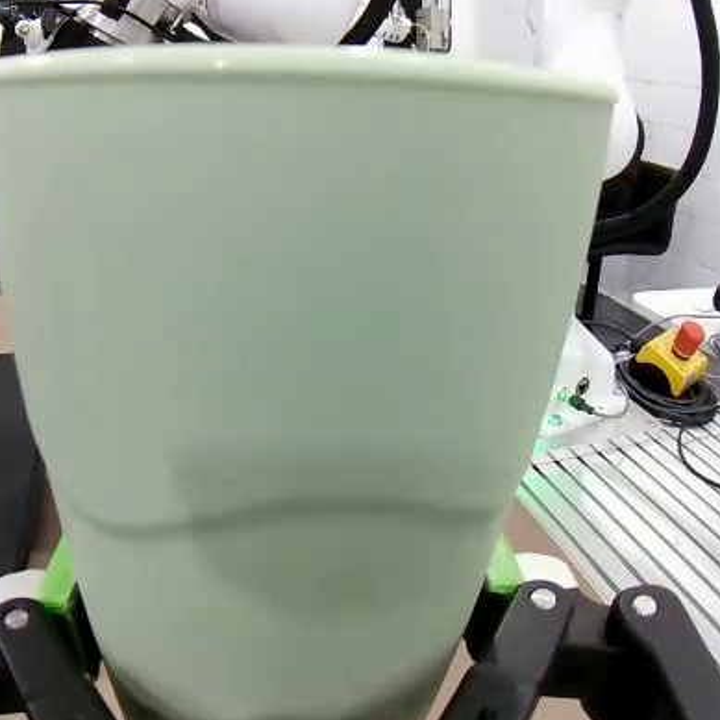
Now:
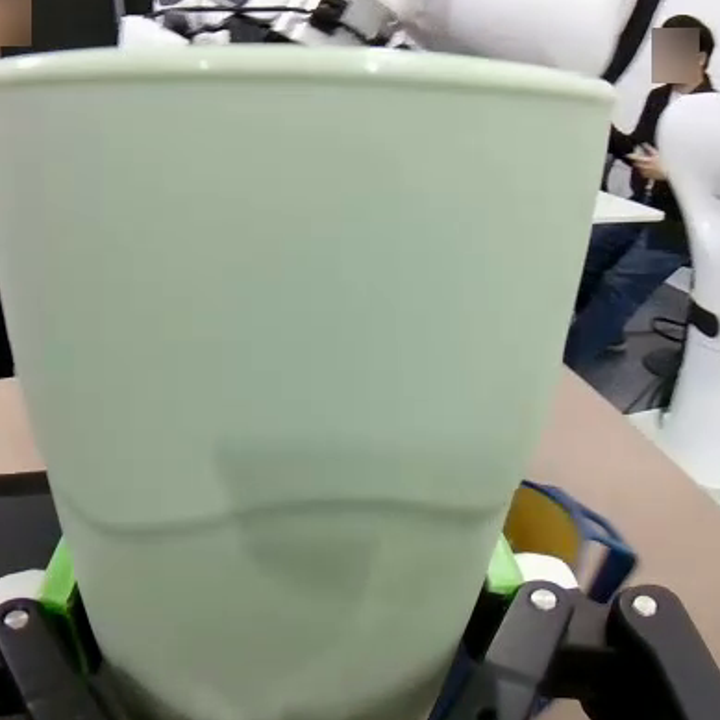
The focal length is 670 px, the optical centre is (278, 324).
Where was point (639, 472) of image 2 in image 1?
hidden
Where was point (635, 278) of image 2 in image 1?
hidden
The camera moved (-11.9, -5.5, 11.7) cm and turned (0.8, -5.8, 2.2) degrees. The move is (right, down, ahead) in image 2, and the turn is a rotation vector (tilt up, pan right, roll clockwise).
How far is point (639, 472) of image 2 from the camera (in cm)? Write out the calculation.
Same point in image 1: hidden, so can't triangulate
Estimated depth ~ 43.4 cm
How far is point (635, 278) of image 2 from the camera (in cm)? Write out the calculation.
Same point in image 1: hidden, so can't triangulate
Estimated depth ~ 220.1 cm
